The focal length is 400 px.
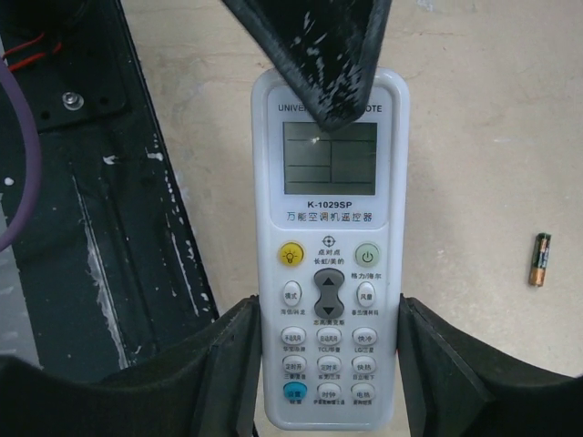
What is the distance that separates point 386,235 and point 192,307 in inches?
7.72

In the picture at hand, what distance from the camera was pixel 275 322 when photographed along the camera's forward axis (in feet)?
0.444

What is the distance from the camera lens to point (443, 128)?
318 millimetres

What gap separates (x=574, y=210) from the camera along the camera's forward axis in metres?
0.305

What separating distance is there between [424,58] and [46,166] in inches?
12.06

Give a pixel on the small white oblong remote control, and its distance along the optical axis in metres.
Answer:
(329, 247), 0.127 metres

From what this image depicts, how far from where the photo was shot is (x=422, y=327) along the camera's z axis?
100 millimetres

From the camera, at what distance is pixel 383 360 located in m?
0.135

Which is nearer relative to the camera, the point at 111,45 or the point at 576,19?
the point at 111,45

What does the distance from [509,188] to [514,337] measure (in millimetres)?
119

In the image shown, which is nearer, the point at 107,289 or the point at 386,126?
the point at 386,126

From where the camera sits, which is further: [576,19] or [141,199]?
[576,19]

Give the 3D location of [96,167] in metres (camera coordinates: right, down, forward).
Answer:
(-0.140, -0.036, 0.301)

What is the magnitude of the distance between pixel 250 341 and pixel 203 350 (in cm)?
2.2

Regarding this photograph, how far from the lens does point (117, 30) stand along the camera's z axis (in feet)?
1.066

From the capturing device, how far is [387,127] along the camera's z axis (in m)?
0.118

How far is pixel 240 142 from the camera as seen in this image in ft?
1.023

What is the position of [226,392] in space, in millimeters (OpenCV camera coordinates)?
(-14, 38, 88)
